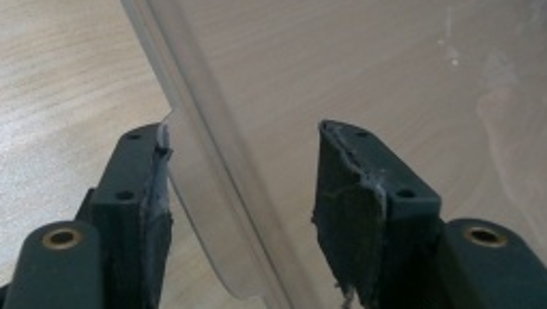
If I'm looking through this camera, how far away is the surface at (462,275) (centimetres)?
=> 6.7
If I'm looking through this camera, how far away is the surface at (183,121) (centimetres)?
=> 12.4
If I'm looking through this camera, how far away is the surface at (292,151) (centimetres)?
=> 15.2
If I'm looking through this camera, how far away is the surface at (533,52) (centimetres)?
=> 27.5
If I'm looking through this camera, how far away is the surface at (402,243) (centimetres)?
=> 7.6
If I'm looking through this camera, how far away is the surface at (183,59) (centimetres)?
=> 13.8
